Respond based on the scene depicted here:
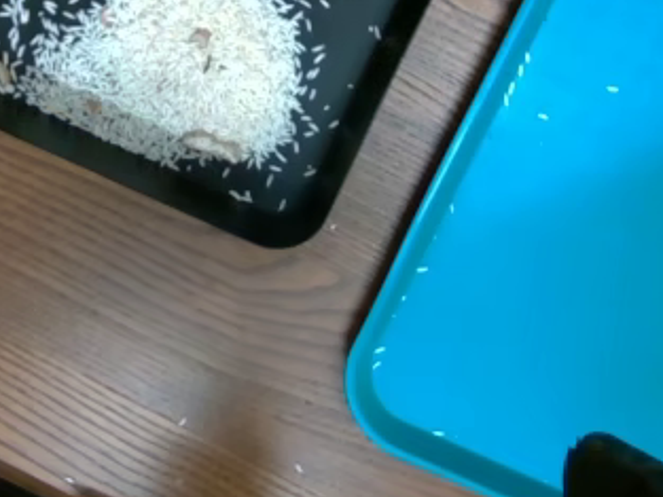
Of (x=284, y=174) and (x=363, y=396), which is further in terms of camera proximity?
(x=363, y=396)

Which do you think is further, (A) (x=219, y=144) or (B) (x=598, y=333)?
(B) (x=598, y=333)

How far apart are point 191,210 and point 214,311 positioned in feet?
0.193

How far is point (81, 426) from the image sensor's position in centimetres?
38.4

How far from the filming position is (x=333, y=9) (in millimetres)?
334

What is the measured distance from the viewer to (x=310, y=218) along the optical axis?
0.355 m

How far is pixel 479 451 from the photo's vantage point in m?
0.398

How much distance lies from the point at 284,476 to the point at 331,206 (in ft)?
0.522

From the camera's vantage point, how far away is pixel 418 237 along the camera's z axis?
14.18 inches

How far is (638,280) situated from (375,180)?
145 millimetres

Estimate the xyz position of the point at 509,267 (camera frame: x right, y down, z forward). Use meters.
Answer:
(0.091, 0.009, 0.373)

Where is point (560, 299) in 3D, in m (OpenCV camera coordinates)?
(0.117, 0.026, 0.379)

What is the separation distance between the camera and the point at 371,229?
1.200ft

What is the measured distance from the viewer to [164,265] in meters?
0.364

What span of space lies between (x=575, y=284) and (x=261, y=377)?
173mm

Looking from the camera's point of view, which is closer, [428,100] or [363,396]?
[428,100]

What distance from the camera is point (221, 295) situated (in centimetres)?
37.0

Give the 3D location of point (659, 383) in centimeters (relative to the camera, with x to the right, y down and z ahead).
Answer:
(17.2, 7.1, 39.3)

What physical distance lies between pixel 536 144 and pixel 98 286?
9.45 inches

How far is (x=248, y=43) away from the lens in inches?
13.16

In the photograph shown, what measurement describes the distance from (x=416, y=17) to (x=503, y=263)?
13.3 centimetres
